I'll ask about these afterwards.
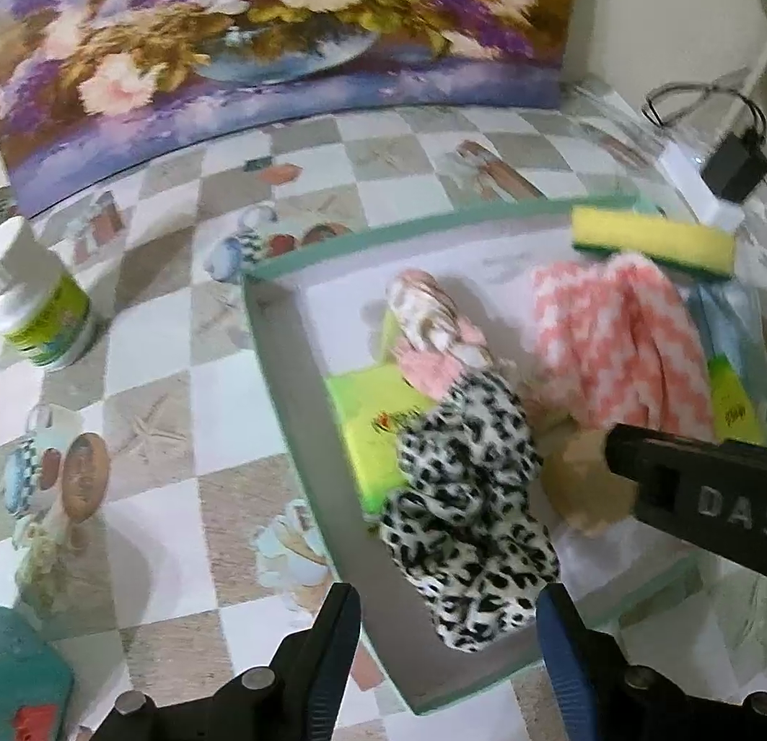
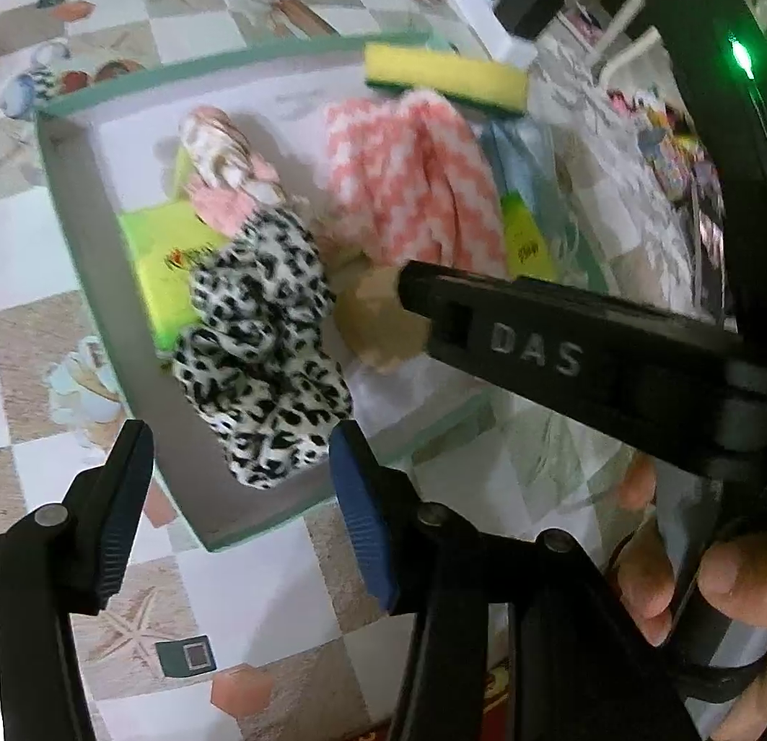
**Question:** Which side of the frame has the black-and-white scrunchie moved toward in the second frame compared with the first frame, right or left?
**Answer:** Left.

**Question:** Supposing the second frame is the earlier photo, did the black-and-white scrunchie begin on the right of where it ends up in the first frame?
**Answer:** No.

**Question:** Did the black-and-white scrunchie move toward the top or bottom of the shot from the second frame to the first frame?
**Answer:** Bottom.

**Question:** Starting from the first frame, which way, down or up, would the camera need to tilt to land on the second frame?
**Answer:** Down.

